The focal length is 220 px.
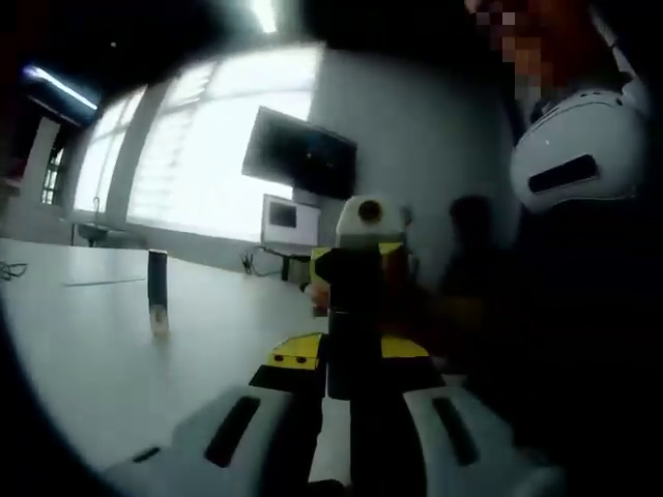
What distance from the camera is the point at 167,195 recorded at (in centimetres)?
135.4

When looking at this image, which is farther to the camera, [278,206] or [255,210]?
[255,210]

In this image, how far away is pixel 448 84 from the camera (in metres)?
1.258

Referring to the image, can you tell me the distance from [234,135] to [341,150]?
0.856 meters

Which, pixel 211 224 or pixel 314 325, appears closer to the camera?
pixel 314 325

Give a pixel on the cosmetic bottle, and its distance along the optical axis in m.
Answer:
[352,331], 0.099 m

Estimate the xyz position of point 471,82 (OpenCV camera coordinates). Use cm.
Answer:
(113.5, -133.3, 124.1)

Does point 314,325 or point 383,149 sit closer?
point 314,325

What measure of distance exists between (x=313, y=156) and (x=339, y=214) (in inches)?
14.40

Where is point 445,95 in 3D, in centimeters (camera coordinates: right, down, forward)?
(81.3, -108.3, 124.9)

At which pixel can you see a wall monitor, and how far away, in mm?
(299, 156), 1011 mm

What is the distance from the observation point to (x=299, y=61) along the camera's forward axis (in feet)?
4.559

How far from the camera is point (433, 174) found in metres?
1.208

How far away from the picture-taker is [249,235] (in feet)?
4.265

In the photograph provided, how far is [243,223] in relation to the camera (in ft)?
4.289

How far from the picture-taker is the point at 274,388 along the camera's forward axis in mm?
63

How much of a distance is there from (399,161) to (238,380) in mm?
1313

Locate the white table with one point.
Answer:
(93,351)

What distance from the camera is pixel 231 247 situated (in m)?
1.302

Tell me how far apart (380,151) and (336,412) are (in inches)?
51.95
